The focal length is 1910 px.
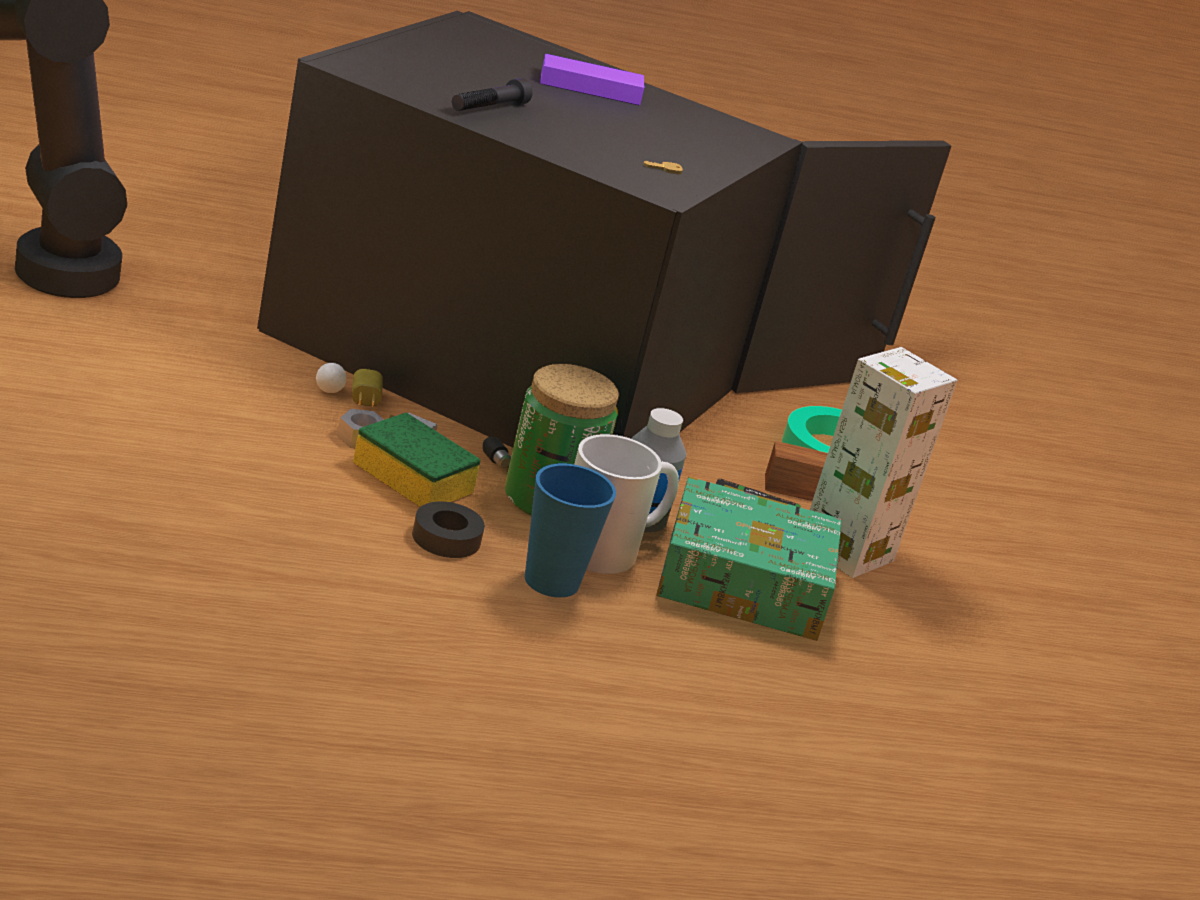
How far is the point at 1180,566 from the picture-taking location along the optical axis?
1.946m

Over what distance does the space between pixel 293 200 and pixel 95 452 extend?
0.342 metres

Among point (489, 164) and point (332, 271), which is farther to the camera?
point (332, 271)

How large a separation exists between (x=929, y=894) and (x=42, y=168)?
1.101 metres

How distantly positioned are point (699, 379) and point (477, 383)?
0.789 feet

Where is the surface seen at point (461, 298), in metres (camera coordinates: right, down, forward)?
(-0.132, -0.144, 1.817)

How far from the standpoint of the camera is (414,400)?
1884 mm

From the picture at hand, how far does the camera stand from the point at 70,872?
1235 mm

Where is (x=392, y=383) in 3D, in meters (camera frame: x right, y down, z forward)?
(-0.205, -0.066, 1.889)

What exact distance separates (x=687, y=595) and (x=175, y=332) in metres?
0.601

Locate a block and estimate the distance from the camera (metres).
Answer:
(592, 79), 1.903 metres

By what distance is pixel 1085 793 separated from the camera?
1563 millimetres

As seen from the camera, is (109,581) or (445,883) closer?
(445,883)

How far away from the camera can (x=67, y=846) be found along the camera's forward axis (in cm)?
125.4

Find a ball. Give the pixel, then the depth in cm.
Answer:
(331, 378), 184.6 cm

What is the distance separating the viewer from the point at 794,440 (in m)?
1.958

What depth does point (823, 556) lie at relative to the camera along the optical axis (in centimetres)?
168.8

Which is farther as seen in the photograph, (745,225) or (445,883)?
(745,225)

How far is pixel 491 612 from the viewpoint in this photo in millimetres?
1598
